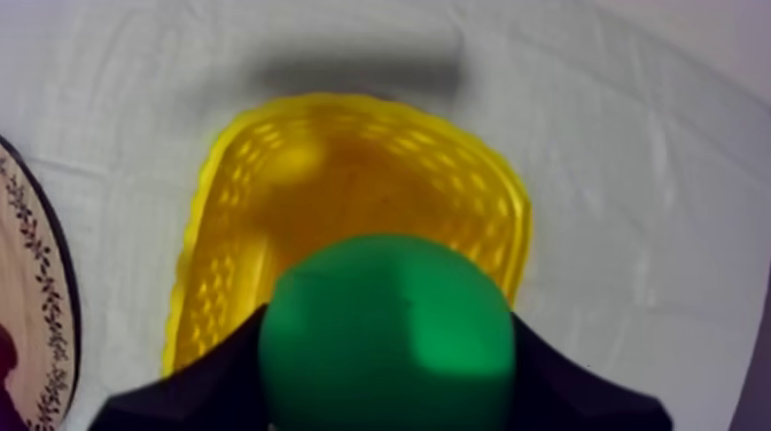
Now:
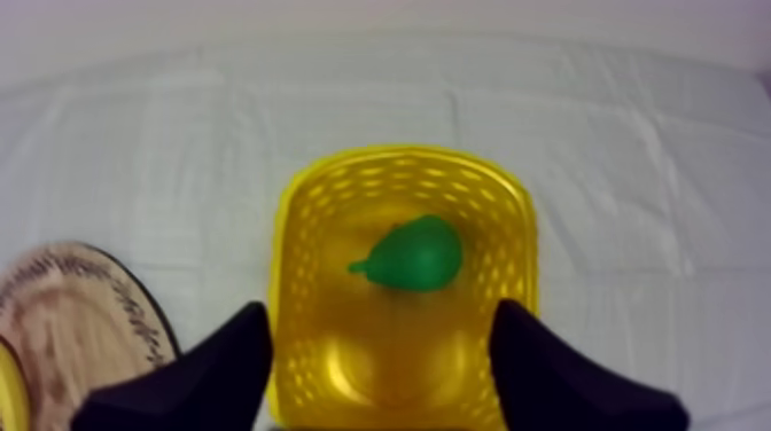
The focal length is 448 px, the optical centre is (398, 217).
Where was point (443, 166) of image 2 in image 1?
[435, 137]
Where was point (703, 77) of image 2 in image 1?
[730, 99]
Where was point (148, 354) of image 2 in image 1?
[38, 274]
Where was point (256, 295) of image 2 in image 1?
[168, 223]
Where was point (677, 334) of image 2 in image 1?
[619, 360]
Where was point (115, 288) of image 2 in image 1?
[8, 187]
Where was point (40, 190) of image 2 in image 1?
out of view
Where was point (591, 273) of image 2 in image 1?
[555, 279]
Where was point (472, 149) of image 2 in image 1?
[466, 102]
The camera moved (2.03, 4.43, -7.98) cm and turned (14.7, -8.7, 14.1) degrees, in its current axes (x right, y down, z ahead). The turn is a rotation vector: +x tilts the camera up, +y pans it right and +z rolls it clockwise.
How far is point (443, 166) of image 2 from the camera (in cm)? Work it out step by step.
Match in image 1: (435, 137)
Lens distortion: small
Corrected for the turn = (435, 137) rotated by (-14.7, 8.7, -14.1) degrees = (497, 236)
Shift in y = 236 − 166 = 70 px
Pixels from centre = 236 − 217 = 19 px
Depth = (focal length × move down − pixels from centre × move ahead) ÷ shift = (448 × 4.43 − 19 × (-7.98)) ÷ 70 = (1984.64 − (-151.62)) ÷ 70 = 2136.26 ÷ 70 = 30.5 cm
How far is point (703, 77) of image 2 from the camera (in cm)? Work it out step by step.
Match in image 1: (730, 99)
Lens distortion: too large to triangulate
Depth ≈ 45.6 cm
